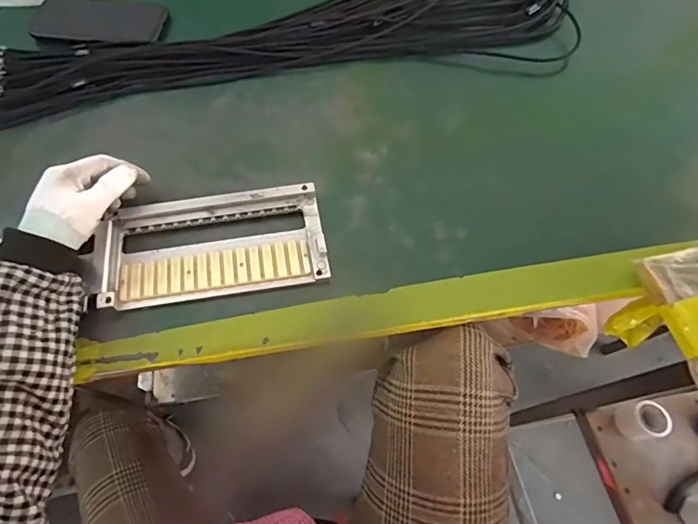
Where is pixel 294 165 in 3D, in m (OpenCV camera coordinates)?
(-0.058, -0.101, 0.437)

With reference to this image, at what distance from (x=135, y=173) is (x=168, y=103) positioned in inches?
5.02

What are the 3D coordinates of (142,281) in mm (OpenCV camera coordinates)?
(-182, 16, 367)

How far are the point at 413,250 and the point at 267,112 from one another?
0.221 metres

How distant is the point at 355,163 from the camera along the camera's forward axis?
1.453 feet

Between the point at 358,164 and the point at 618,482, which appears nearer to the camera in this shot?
the point at 358,164

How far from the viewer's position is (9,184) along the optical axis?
416 millimetres

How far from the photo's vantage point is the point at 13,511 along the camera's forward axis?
27.3cm

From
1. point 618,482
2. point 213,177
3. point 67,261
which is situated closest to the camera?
point 67,261

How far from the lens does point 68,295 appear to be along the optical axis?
33.6 cm

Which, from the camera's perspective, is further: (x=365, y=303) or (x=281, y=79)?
(x=281, y=79)

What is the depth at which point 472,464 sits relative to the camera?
377 millimetres

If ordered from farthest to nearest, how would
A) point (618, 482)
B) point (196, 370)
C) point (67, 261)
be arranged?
point (196, 370)
point (618, 482)
point (67, 261)

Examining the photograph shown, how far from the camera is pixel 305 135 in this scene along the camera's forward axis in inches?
17.79

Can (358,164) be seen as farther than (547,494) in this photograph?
No

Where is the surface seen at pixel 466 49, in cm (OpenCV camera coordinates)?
(13.6, -25.3, 51.5)

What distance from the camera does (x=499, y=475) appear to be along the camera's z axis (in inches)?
15.46

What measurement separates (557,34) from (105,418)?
2.463ft

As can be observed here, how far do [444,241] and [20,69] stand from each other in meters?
0.502

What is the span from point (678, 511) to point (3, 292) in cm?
79.0

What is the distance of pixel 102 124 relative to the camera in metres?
0.450

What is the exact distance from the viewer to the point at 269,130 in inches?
17.80

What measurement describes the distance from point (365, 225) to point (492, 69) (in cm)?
26.0
